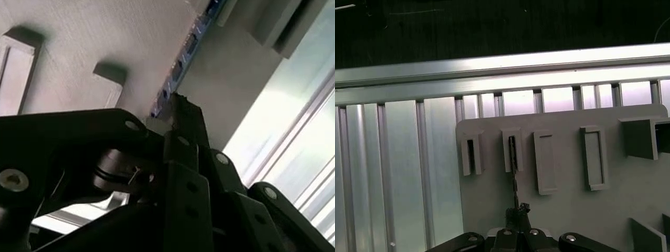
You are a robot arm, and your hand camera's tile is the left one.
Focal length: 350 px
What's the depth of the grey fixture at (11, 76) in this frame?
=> Somewhere near 17.9 cm.
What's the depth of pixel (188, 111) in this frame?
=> Somewhere near 15.5 cm.
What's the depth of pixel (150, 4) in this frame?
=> Somewhere near 17.4 cm.
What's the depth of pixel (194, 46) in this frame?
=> Somewhere near 16.4 cm.
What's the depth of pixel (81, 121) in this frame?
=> Somewhere near 10.8 cm.
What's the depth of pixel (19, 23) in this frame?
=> Somewhere near 17.6 cm.
